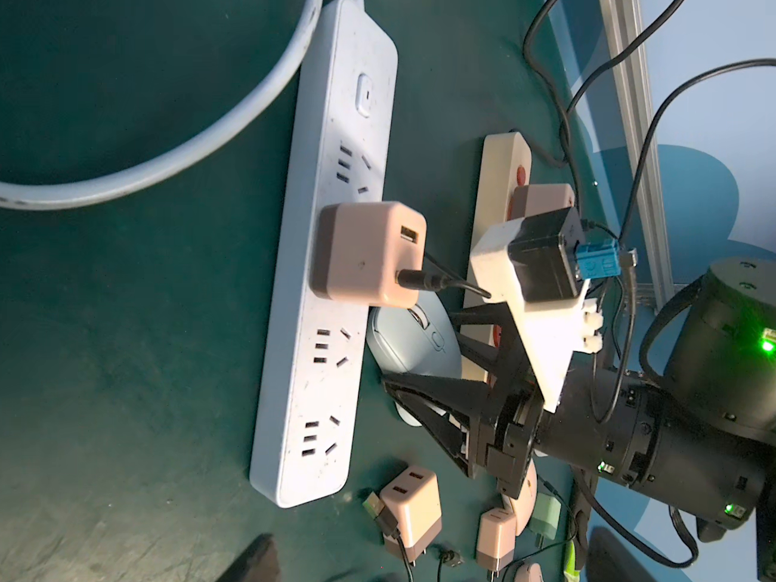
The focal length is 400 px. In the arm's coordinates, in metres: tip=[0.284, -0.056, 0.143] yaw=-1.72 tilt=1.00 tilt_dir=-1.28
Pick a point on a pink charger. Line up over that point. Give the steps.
Pink charger: pixel (367, 252)
Spot straight below the gripper: (185, 419)
Gap right in the picture ≈ 0.050 m
Gap up in the picture ≈ 0.065 m
Picture right, in the arm's axes = (cos(yaw), sin(yaw)) = (cos(-1.72), sin(-1.72)) = (-0.149, -0.989)
Picture up, in the arm's axes = (-sin(yaw), cos(yaw)) = (0.989, -0.149)
Move = gap right × picture right + gap up × picture up = 0.050 × (-0.149, -0.989) + 0.065 × (0.989, -0.149) = (0.057, -0.059) m
Goal = tip + move = (0.284, -0.056) + (0.057, -0.059) = (0.341, -0.115) m
Length of the move = √(0.057² + (-0.059)²) = 0.082 m
Lined up before the move (within 0.02 m)? 0.082 ≥ 0.02, so no
